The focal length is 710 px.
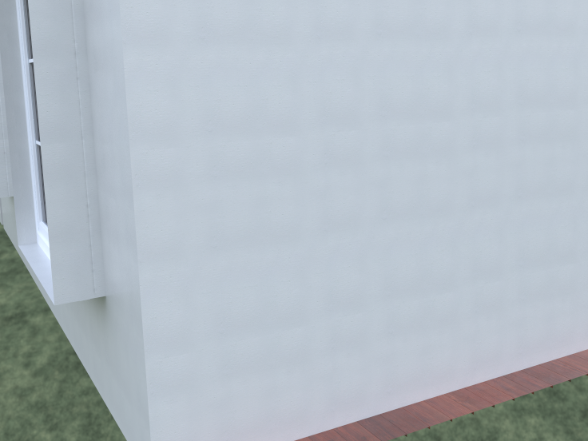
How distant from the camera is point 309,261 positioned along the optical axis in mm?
3486

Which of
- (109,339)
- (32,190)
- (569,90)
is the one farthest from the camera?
(32,190)

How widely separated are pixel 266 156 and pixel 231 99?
318 millimetres

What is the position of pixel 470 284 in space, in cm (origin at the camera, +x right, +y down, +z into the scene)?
(98, 35, 400)

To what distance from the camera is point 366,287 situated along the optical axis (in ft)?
12.0

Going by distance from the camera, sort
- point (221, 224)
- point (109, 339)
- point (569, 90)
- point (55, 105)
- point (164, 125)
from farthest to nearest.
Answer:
1. point (569, 90)
2. point (109, 339)
3. point (55, 105)
4. point (221, 224)
5. point (164, 125)

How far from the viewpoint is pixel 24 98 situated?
477 cm

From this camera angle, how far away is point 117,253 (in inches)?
134

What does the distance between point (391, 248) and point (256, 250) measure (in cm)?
77

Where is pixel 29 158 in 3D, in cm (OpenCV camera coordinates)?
(-183, -43, 485)

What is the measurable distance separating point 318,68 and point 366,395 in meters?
1.71

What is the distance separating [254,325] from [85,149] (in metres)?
1.23

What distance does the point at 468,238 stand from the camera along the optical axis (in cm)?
395

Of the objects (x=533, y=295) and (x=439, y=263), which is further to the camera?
(x=533, y=295)

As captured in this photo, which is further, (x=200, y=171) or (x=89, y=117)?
(x=89, y=117)

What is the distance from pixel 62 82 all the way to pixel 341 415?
2198mm

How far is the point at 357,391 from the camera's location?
3.76 m

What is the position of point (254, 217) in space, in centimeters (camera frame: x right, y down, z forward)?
(-18, -1, 330)

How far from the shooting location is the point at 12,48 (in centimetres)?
468

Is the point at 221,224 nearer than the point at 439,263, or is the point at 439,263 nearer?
the point at 221,224

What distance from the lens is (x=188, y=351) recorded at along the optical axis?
3.26 metres

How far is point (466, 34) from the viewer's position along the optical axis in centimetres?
371

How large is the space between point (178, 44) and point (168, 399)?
158 centimetres
